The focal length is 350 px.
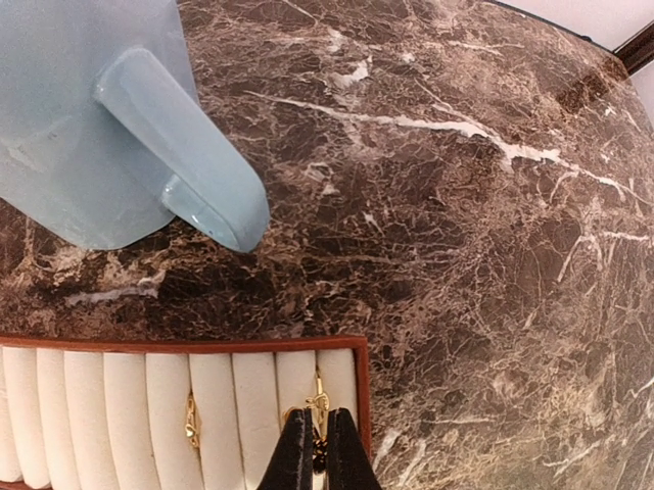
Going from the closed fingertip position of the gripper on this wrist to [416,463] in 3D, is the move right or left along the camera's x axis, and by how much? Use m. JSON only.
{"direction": "right", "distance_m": 0.044}

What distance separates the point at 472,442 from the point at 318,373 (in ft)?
0.31

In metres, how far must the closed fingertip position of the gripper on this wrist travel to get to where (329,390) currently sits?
0.02

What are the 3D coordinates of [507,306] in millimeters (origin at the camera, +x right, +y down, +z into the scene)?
(95, 31, 156)

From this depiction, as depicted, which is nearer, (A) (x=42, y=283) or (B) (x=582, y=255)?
(A) (x=42, y=283)

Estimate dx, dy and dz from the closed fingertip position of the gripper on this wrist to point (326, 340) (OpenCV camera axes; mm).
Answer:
(3, -21, 19)

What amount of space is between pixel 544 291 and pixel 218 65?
208 mm

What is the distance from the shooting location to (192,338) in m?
0.13

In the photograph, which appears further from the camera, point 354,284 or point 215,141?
point 354,284

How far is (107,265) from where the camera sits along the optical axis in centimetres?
12.4

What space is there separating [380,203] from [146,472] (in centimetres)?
14.2

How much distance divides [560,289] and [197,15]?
0.26m

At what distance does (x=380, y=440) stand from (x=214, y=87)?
17.6cm

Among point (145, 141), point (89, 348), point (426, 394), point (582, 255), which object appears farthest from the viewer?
point (582, 255)

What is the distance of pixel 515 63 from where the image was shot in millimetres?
202

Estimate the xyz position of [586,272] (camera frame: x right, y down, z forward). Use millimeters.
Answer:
(168, 16, 174)

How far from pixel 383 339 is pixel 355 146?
8.7cm

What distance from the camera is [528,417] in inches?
5.76

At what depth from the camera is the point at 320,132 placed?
15.5cm

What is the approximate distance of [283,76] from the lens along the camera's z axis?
15.9 centimetres

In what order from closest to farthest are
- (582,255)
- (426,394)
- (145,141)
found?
(145,141) → (426,394) → (582,255)

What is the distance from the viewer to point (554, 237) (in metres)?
0.17

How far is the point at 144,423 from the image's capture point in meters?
0.10

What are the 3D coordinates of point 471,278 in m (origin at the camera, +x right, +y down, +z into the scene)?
(0.073, 0.015, 0.155)

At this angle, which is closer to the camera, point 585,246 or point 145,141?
point 145,141

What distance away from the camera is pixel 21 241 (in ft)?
0.38

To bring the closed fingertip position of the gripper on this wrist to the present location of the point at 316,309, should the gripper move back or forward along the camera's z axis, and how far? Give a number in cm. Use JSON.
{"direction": "forward", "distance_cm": 4.4}
